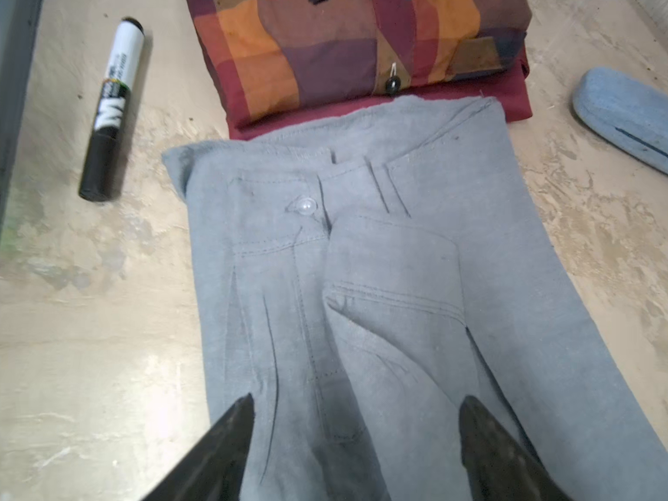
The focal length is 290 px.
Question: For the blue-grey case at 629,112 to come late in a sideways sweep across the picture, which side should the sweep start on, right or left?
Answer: Left

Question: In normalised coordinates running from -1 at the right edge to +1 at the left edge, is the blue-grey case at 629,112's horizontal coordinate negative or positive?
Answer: Negative

